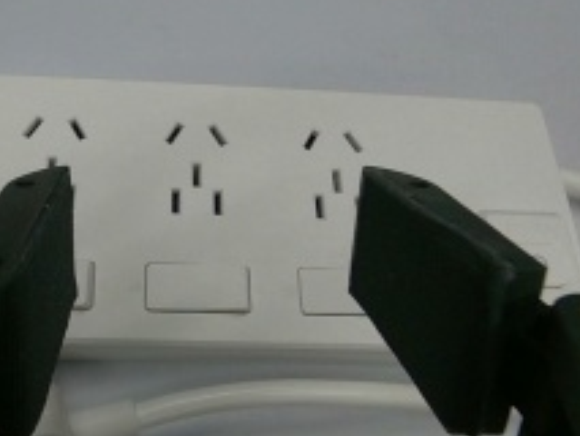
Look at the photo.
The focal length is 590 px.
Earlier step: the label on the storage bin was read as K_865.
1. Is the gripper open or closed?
The gripper is open, with a wide gap between its two fingers.
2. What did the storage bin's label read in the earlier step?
The storage bin's label read K_865.
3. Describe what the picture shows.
Two dark gripper fingers are in front of a white power strip with slotted sockets and rectangular switches, with a white cable running below it.
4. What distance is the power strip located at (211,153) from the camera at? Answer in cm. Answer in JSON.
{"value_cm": 18.3}
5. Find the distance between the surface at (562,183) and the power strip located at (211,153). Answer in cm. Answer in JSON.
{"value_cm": 11.3}
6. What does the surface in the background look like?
It is a plain, pale grey surface.
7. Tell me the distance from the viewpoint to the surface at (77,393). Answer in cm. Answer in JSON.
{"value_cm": 16.9}
